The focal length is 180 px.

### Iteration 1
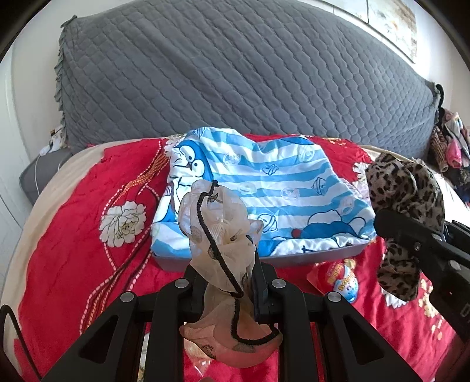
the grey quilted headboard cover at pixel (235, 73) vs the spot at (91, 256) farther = The grey quilted headboard cover at pixel (235, 73).

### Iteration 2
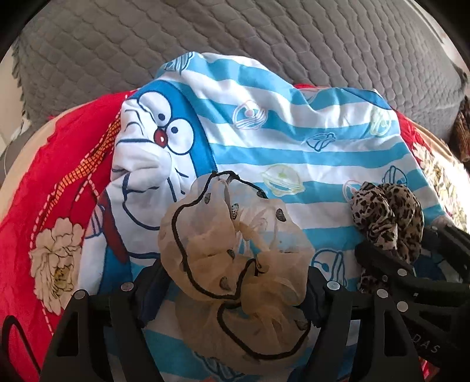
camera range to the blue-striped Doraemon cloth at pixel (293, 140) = 173mm.
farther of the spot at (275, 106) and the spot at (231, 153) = The spot at (231, 153).
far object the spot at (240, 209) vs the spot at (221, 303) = The spot at (240, 209).
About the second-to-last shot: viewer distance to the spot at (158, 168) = 366mm.
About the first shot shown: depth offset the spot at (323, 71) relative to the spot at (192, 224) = 378mm.

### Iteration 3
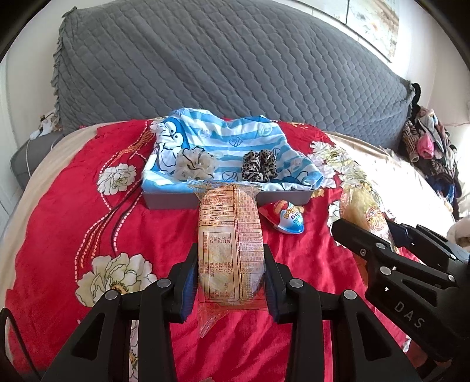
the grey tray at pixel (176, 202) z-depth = 288mm.
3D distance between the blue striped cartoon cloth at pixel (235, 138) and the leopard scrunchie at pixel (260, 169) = 124mm.
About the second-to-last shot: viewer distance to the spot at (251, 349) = 55mm.
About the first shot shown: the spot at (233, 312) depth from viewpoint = 67mm.
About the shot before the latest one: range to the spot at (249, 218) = 97mm.
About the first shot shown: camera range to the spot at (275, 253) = 204mm.
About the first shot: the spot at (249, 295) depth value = 78mm.
